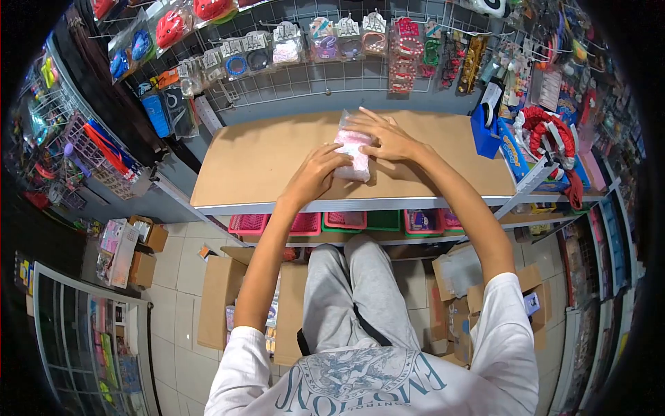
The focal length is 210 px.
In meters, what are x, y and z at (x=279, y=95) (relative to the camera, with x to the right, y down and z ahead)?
(-0.135, -0.343, 0.551)

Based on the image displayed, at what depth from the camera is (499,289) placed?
0.208 metres

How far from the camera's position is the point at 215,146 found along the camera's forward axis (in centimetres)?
57.4

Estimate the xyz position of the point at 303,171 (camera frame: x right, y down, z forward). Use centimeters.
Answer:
(-4.2, -7.6, 39.3)

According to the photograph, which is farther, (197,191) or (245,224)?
(245,224)

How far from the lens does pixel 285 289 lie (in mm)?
821

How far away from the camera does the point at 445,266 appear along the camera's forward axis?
2.441 feet

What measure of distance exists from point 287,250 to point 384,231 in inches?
18.00

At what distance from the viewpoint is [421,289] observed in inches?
40.04

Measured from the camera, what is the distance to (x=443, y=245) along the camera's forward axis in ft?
3.039

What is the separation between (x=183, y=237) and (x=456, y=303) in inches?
65.65

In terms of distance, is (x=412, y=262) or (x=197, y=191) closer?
(x=197, y=191)

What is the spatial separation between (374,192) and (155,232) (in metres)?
1.494

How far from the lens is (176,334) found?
95.7cm

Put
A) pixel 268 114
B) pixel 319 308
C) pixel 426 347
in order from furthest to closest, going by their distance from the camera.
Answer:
pixel 426 347
pixel 268 114
pixel 319 308

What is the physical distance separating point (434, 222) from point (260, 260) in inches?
21.54

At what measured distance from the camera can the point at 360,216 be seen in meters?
0.660

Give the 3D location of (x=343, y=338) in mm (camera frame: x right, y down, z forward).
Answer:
(48, 336, 493)

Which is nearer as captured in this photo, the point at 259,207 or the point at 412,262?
the point at 259,207

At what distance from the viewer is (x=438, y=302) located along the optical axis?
0.965 metres

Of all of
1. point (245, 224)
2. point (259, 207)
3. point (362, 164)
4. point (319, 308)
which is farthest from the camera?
point (245, 224)

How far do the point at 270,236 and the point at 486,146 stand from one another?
1.829 feet

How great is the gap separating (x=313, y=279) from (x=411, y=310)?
665 mm
